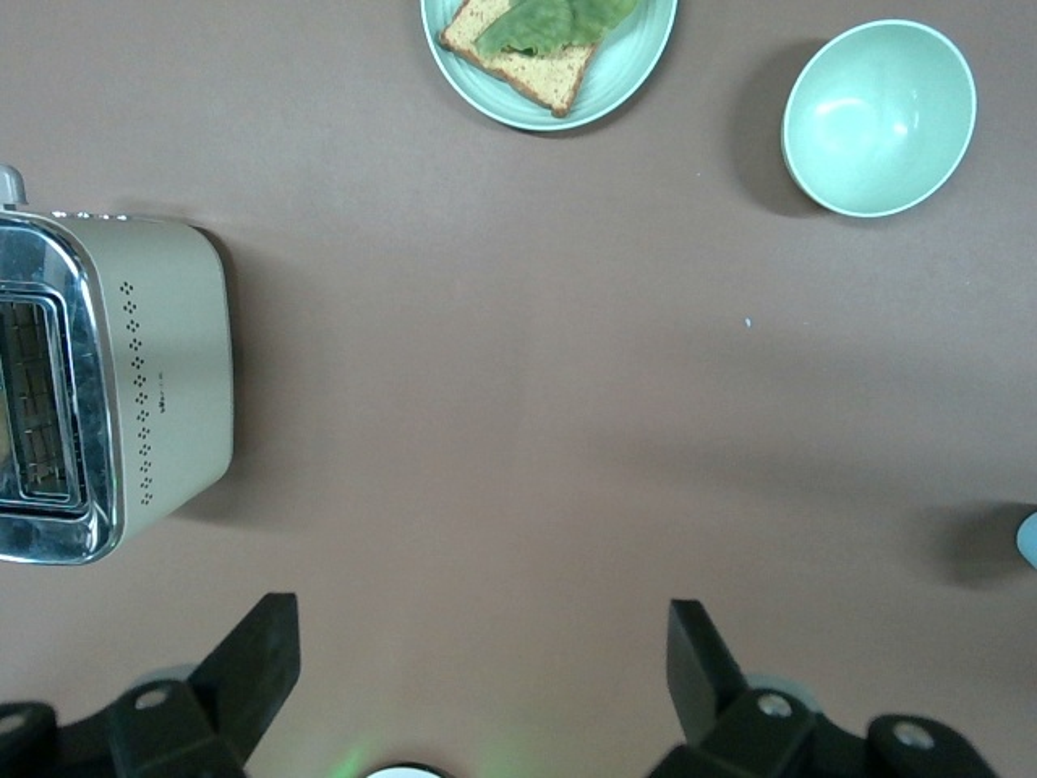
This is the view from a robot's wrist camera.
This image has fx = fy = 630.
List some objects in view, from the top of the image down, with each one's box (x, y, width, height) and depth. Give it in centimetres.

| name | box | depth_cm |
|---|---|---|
| bread slice | [439, 0, 159, 118] | 49.9 |
| light green plate | [421, 0, 258, 131] | 50.2 |
| mint green bowl | [783, 19, 194, 198] | 49.2 |
| white toaster | [0, 165, 233, 399] | 43.5 |

